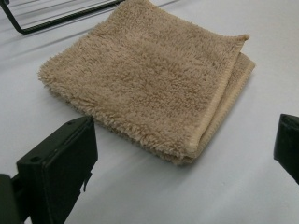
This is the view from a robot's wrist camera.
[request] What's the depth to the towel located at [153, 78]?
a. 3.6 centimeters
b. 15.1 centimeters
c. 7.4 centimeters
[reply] b
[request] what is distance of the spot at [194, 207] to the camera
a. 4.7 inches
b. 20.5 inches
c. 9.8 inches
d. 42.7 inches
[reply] a
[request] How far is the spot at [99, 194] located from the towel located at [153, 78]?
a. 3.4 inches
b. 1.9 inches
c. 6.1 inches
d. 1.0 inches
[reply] a
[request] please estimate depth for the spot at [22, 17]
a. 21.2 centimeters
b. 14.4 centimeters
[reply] a
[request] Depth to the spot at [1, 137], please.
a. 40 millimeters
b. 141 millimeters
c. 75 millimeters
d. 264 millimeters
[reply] b
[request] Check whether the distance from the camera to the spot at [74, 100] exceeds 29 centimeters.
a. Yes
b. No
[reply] b
